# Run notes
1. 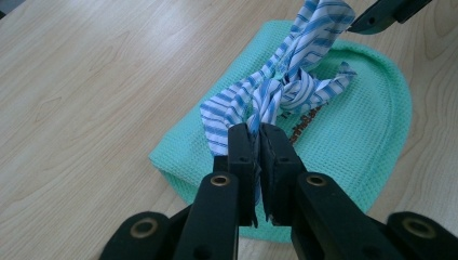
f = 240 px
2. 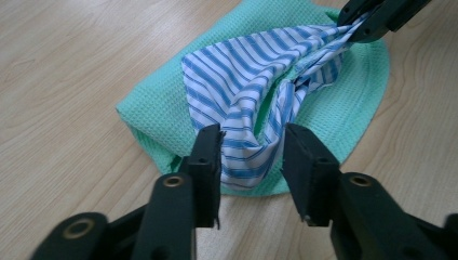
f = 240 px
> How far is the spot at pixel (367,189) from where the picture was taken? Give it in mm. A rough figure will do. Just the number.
64
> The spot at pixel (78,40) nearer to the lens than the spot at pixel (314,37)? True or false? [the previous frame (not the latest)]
false
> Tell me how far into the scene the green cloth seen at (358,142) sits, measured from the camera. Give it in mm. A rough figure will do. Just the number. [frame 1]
168
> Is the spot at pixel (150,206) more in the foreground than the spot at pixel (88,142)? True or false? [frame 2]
true
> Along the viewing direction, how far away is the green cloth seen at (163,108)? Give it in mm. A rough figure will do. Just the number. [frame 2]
148
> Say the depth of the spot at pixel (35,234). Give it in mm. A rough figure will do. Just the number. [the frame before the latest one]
174
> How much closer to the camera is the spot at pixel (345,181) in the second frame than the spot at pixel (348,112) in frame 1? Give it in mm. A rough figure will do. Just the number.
111
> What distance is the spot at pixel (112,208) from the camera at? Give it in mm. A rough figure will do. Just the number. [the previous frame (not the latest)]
174
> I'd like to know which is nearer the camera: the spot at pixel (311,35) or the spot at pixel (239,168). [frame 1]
spot at pixel (239,168)
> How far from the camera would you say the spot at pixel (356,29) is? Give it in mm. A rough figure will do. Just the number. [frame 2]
125
